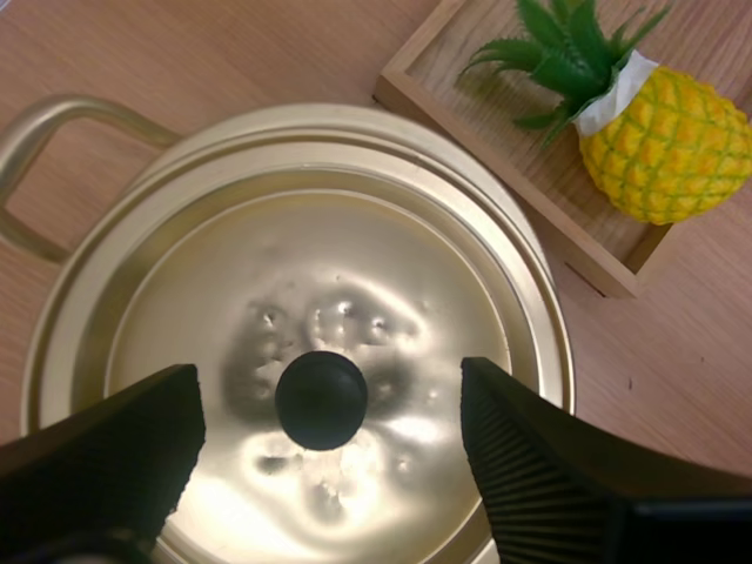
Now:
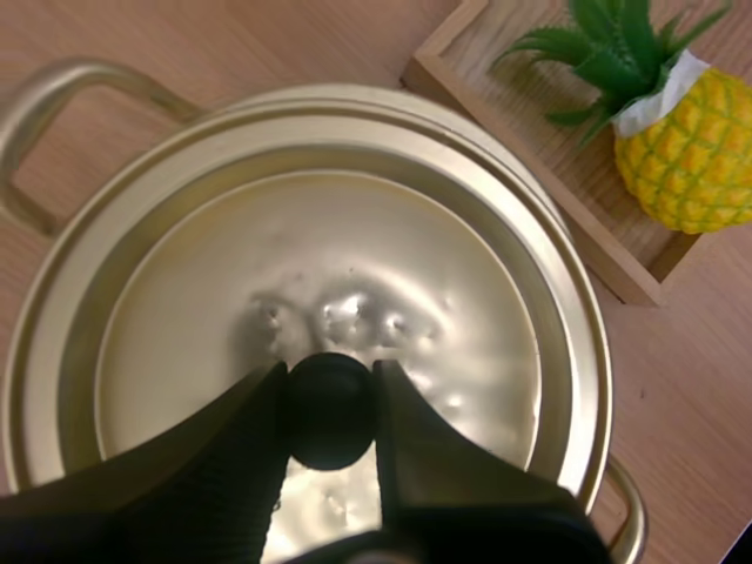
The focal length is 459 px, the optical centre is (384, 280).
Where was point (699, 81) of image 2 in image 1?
[649, 79]
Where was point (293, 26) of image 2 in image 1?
[268, 53]
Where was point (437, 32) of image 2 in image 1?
[402, 50]
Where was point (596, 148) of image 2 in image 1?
[564, 149]
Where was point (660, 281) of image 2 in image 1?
[635, 273]
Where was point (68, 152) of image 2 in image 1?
[62, 183]
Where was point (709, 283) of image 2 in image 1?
[687, 273]
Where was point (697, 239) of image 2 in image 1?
[668, 229]
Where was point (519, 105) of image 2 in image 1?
[487, 112]
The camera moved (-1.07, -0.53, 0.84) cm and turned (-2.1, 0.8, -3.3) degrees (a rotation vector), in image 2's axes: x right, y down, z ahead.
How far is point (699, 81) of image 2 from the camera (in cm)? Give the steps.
Same point in image 1: (649, 79)
Lens distortion: small
Corrected for the turn = (649, 79) rotated by (2.1, -0.8, 3.3) degrees = (656, 76)
Parallax in x = 656 − 699 = -43 px
Pixels from centre = 656 − 384 = 272 px
Depth = (focal length × move right − pixels from centre × move ahead) ÷ parallax = (459 × (-1.07) − 272 × 0.84) ÷ (-43) = (-491.13 − 228.48) ÷ (-43) = -719.61 ÷ (-43) = 16.7 cm
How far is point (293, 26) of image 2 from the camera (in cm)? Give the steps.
Same point in image 1: (268, 53)
Lens distortion: small
Corrected for the turn = (268, 53) rotated by (2.1, -0.8, 3.3) degrees = (273, 24)
Parallax in x = 273 − 293 = -20 px
Pixels from centre = 273 − 384 = -111 px
Depth = (focal length × move right − pixels from centre × move ahead) ÷ parallax = (459 × (-1.07) − (-111) × 0.84) ÷ (-20) = (-491.13 − (-93.24)) ÷ (-20) = -397.89 ÷ (-20) = 19.9 cm
